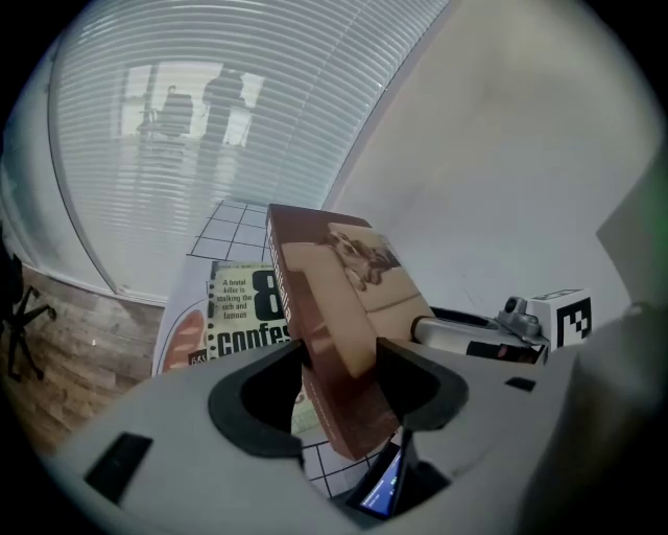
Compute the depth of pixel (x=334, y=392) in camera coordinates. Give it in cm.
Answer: It's roughly 7.7 centimeters from the lens.
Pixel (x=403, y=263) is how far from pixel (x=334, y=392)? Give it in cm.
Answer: Approximately 52.9 centimeters.
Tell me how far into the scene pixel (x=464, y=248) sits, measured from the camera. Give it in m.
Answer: Estimated at 0.357 meters.
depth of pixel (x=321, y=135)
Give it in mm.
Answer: Around 321 millimeters.
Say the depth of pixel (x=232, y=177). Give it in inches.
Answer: About 13.2 inches from the camera.
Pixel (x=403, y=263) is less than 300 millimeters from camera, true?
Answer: No
